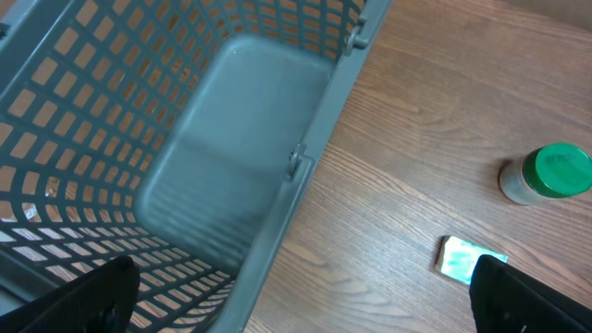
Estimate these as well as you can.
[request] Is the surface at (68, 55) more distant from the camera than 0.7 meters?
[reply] No.
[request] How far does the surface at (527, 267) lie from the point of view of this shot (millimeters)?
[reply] Looks like 407 millimeters.
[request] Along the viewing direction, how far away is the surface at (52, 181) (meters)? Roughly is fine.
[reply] Somewhere near 0.33 meters.
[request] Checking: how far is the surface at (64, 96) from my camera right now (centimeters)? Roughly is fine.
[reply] Maybe 31 centimeters.
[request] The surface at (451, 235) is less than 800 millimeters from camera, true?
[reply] Yes.
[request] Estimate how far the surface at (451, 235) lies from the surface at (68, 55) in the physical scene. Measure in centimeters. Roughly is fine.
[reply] Best guess: 51 centimeters.
